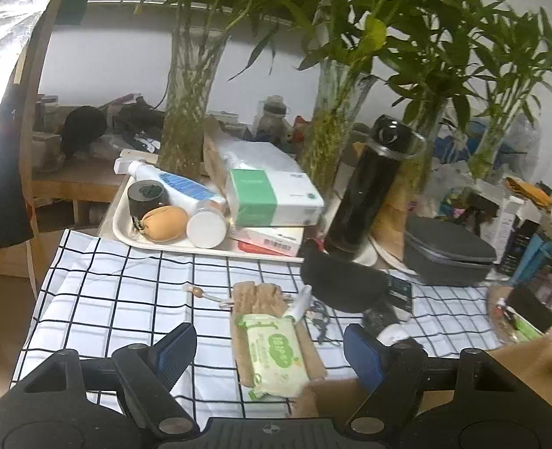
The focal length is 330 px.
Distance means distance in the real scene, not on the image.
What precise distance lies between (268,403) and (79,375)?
0.829 feet

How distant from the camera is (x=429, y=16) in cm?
51.3

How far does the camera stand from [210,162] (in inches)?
19.94

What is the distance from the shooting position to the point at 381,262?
55.3cm

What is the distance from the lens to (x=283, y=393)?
27.0cm

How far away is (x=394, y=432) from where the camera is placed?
2.14 inches

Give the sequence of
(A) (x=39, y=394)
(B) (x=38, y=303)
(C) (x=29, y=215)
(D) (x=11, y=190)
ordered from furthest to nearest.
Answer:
(C) (x=29, y=215), (D) (x=11, y=190), (B) (x=38, y=303), (A) (x=39, y=394)

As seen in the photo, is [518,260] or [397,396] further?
[518,260]

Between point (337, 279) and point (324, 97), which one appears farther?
point (324, 97)

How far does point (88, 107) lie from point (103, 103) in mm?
232

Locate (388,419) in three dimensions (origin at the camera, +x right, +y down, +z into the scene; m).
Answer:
(0.025, 0.042, 0.059)

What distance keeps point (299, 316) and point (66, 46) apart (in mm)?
1099

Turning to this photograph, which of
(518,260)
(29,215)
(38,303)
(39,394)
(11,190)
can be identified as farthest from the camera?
(518,260)

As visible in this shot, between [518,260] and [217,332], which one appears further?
[518,260]

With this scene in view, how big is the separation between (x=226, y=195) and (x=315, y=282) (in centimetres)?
19.4

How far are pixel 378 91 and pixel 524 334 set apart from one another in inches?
34.90

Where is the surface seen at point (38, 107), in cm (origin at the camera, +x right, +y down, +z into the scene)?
(-72.2, -38.1, 74.7)

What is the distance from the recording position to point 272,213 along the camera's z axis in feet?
1.531

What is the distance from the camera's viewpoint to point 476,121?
1024mm

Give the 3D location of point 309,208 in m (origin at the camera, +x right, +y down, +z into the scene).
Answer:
(0.050, -0.024, 0.479)

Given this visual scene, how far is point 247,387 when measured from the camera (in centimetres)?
28.8

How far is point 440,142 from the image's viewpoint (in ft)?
3.733

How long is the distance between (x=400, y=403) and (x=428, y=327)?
436 millimetres
